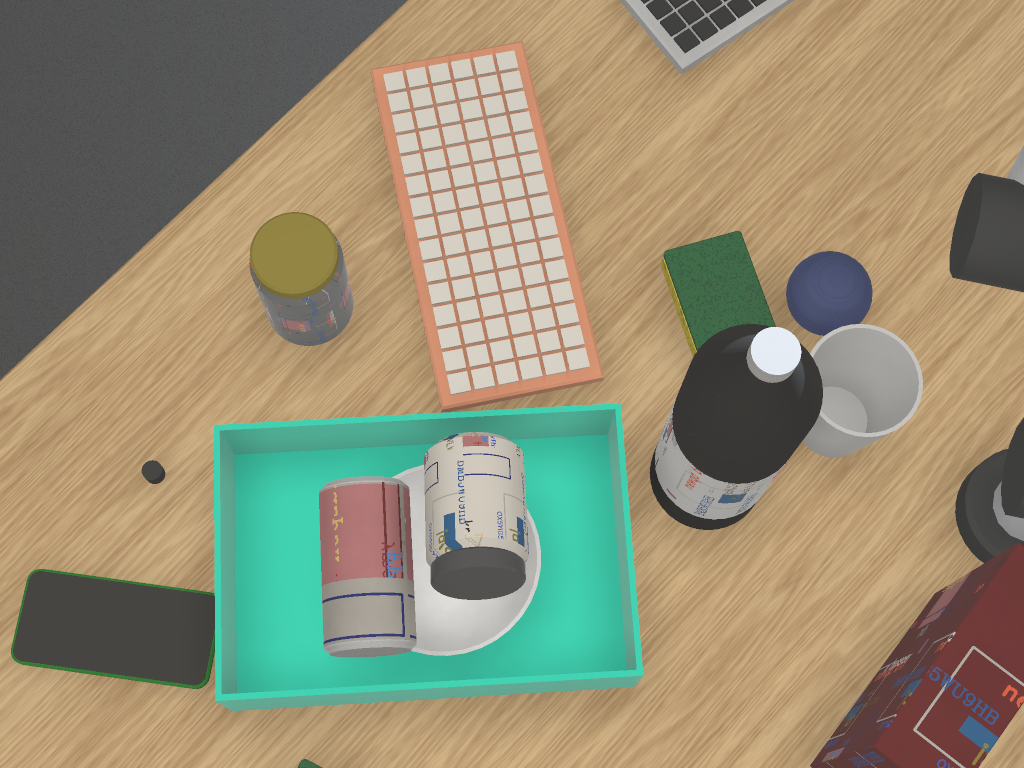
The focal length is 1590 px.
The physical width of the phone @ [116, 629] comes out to 0.07 m.
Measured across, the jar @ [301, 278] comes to 0.07 m.
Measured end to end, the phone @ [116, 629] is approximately 0.15 m.
